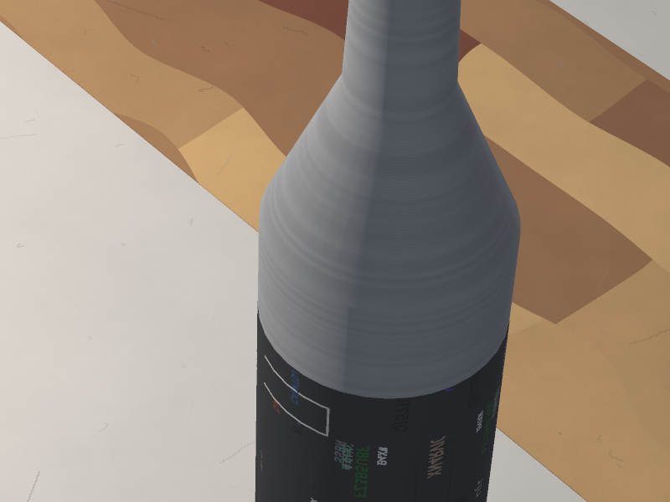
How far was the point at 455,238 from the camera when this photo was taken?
2.007 feet

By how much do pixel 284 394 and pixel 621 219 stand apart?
0.29 metres

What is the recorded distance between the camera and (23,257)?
2.913 feet

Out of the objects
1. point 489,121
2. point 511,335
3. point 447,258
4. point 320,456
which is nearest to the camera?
point 447,258

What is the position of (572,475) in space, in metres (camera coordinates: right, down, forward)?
(0.088, 0.083, 0.816)

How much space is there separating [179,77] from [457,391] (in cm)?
35.8

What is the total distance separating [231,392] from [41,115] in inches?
7.04

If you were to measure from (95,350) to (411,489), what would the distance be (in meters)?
0.22

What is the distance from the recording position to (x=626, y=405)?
841 mm

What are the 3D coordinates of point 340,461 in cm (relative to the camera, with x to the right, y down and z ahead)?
(0.2, 6.3, 66.3)

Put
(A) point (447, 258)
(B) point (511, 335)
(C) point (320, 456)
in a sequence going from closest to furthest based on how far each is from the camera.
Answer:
(A) point (447, 258), (C) point (320, 456), (B) point (511, 335)

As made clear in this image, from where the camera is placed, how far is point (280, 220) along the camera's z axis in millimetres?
626

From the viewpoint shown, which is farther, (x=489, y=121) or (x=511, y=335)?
(x=489, y=121)

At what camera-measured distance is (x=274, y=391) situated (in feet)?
2.18

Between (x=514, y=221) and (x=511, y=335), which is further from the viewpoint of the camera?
(x=511, y=335)

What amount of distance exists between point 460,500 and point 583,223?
0.25 meters

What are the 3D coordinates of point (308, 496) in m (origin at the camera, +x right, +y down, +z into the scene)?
(-0.008, 0.076, 0.681)

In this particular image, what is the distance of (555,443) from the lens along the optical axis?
2.712ft

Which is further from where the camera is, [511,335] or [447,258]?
[511,335]

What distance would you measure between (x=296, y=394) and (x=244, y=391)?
0.19 m

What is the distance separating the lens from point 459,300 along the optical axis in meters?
0.62

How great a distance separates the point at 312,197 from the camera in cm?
61.4

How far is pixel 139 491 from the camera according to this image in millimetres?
804
